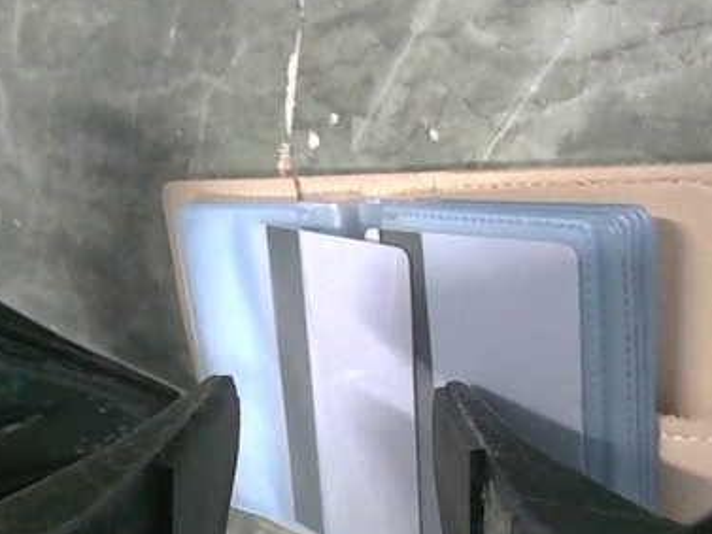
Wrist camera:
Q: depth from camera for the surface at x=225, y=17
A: Approx. 194 millimeters.
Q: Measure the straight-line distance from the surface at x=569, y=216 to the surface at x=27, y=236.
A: Approx. 242 millimeters.
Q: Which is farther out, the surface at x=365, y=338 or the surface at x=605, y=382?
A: The surface at x=365, y=338.
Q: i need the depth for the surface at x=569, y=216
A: Approx. 124 millimeters.
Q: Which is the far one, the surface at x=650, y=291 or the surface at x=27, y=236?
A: The surface at x=27, y=236.
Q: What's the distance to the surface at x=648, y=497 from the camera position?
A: Approx. 134 millimeters.
